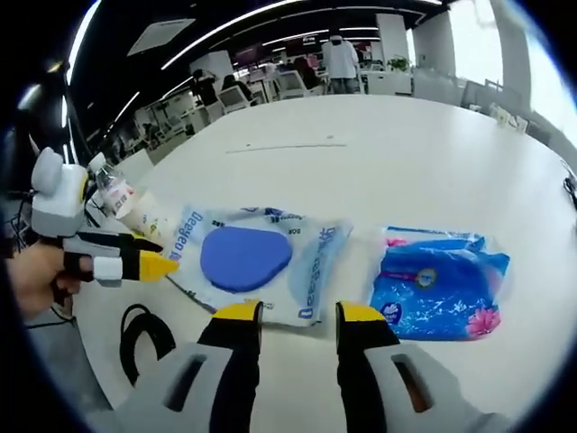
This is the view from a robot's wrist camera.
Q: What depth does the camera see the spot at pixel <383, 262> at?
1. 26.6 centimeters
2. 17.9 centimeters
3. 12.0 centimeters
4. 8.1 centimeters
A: 3. 12.0 centimeters
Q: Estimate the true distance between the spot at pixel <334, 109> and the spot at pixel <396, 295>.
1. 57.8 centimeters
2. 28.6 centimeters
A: 1. 57.8 centimeters
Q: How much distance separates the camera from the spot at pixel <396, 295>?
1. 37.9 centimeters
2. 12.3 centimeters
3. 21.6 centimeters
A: 2. 12.3 centimeters
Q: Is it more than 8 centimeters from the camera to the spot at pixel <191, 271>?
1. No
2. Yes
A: 2. Yes
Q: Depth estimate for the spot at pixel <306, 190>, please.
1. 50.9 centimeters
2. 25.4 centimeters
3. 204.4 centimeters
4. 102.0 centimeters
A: 2. 25.4 centimeters
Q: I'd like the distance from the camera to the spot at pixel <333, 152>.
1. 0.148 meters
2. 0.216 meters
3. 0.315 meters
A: 3. 0.315 meters
